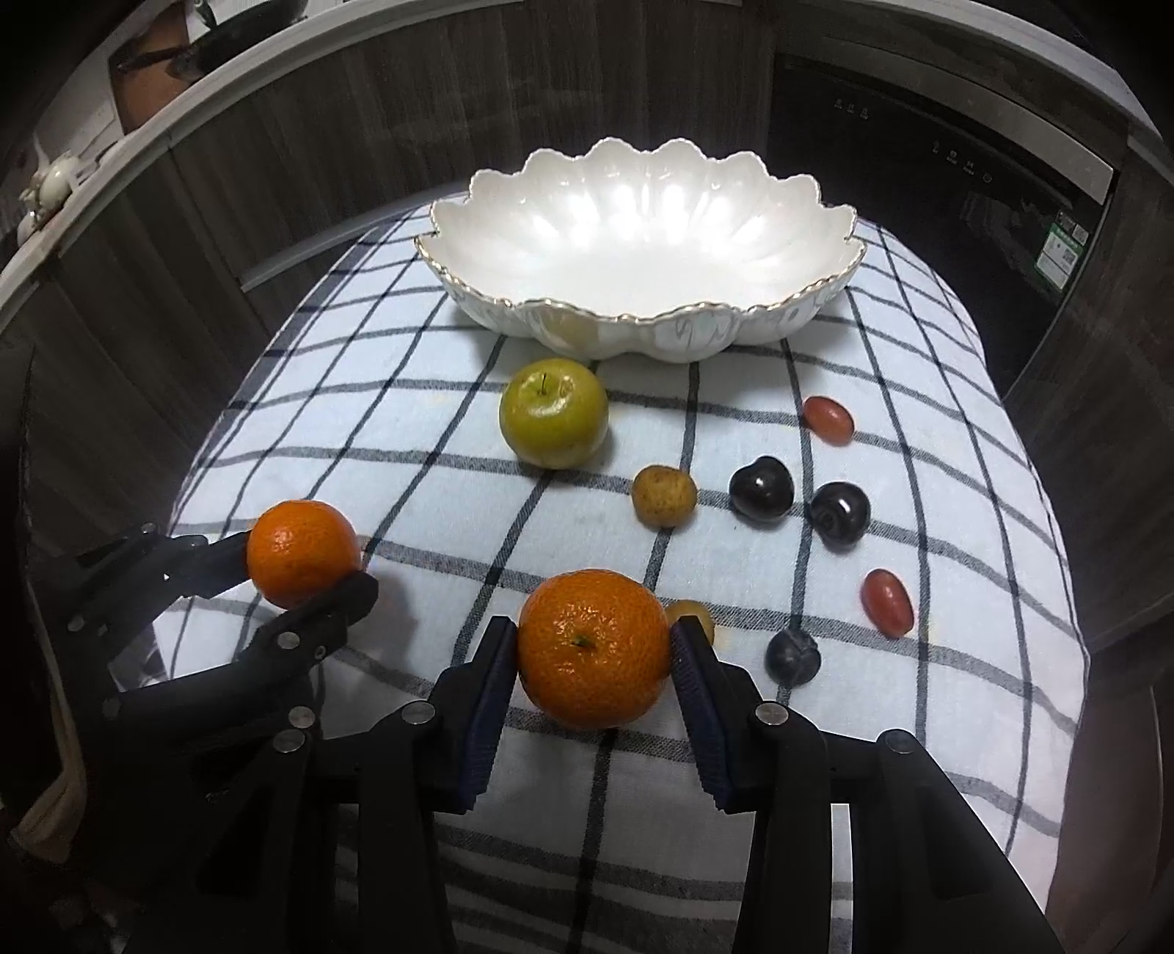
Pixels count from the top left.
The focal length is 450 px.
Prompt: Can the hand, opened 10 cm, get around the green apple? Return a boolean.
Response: true

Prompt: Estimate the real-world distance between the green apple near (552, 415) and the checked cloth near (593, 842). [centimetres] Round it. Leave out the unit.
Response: 16

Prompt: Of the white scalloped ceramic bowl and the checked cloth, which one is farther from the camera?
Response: white scalloped ceramic bowl

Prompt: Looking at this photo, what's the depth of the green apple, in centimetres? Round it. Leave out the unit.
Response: 18

